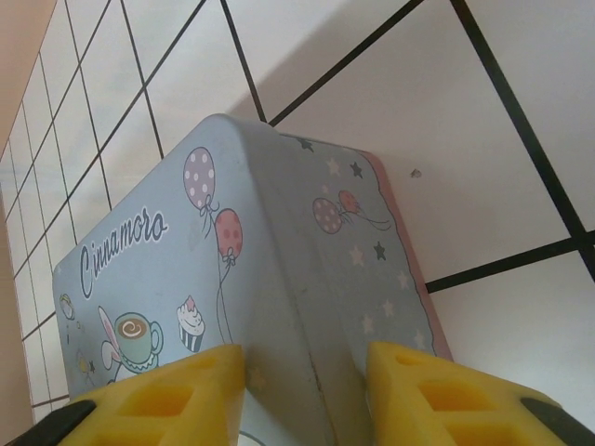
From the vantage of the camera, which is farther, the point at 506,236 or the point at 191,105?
the point at 191,105

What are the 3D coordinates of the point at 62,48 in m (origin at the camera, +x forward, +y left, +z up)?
(0.388, 0.250, 0.190)

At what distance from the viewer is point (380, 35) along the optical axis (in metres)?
0.146

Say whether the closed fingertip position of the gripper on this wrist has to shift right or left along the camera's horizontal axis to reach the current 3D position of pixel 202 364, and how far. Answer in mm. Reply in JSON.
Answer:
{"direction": "left", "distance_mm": 23}

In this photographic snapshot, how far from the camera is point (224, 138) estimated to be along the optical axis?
0.093 meters

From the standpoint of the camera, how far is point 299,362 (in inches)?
3.15

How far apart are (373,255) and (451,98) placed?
0.064m

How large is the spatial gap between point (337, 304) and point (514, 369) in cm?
7.3

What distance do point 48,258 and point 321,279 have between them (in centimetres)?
48.4

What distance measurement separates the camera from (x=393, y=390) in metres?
0.069

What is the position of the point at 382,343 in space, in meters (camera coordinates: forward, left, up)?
(0.088, -0.020, -0.028)

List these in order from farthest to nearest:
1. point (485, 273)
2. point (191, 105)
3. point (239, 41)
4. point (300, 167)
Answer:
1. point (191, 105)
2. point (239, 41)
3. point (485, 273)
4. point (300, 167)

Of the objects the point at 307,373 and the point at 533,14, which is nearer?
the point at 307,373

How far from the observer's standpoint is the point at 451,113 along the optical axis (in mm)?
130

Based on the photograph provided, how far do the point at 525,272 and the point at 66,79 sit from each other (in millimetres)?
450

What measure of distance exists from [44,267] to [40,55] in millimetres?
263

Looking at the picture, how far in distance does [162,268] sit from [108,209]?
0.248 m

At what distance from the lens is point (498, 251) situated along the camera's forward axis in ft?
0.398

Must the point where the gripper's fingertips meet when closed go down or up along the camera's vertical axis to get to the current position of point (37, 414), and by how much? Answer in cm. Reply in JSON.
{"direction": "down", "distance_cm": 23.9}

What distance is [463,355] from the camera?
13.0 cm

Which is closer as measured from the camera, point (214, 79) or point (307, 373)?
point (307, 373)

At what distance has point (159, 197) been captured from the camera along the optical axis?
116 millimetres

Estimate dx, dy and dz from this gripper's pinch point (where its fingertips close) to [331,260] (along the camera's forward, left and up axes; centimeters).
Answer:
(0.4, -0.7, 2.5)

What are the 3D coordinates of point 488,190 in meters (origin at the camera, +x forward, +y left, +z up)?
(0.123, -0.064, 0.012)

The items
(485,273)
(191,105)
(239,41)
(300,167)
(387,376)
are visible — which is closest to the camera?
(387,376)

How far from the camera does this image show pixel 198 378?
0.072 metres

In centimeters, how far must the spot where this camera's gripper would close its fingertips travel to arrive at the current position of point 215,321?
2.7
